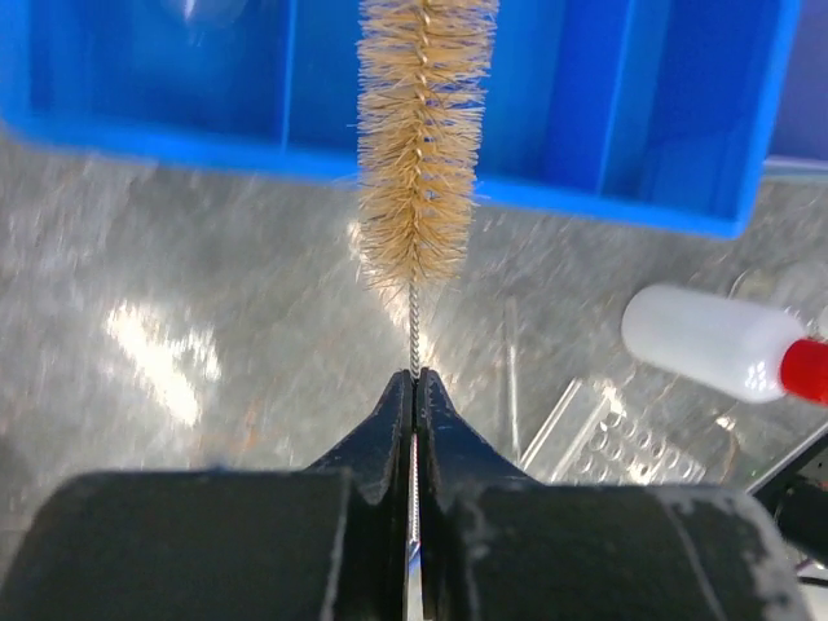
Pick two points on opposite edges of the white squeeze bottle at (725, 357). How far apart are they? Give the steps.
Actual span ≈ 5.7 cm
Endpoints: (718, 389), (739, 300)
Span in the image = √((739 - 718)² + (389 - 300)²) = 91 px
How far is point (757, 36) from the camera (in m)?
0.275
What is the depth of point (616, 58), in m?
0.261
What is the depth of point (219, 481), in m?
0.034
